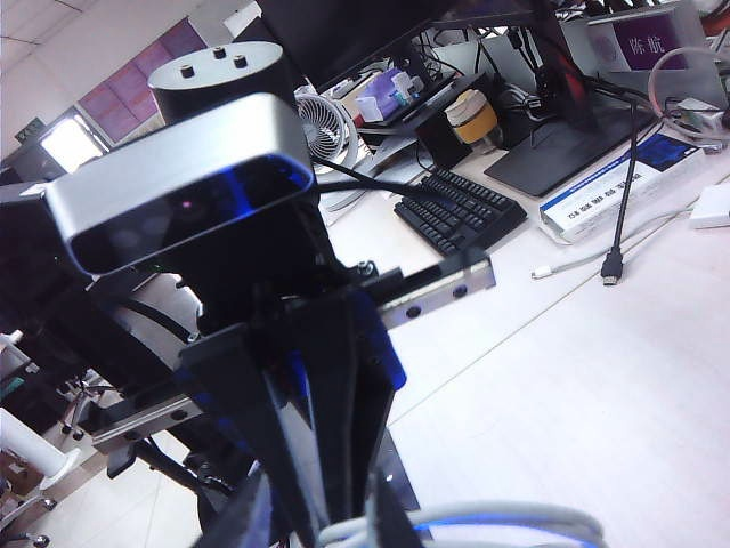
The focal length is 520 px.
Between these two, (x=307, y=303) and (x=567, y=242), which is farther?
(x=567, y=242)

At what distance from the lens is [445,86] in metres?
1.218

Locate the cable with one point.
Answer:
[501,510]

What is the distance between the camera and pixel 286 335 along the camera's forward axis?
19.2 centimetres

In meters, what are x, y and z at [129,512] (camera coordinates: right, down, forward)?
(-1.161, 1.148, 2.498)

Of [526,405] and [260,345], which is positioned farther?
[526,405]

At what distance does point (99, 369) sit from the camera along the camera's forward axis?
479 millimetres

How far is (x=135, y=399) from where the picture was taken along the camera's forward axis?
0.215 m

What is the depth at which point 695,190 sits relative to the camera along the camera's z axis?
0.606m

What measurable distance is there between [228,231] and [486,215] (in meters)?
0.648

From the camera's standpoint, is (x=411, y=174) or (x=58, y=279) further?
(x=411, y=174)

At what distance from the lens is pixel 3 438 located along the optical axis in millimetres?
3104

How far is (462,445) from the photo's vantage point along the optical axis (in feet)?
1.696

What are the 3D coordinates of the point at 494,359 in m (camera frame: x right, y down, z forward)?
(0.139, 0.098, 0.587)

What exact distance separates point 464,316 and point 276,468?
546 mm

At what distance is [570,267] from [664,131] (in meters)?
0.256

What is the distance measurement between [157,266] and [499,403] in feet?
1.422

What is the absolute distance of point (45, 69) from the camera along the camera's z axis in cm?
502.8
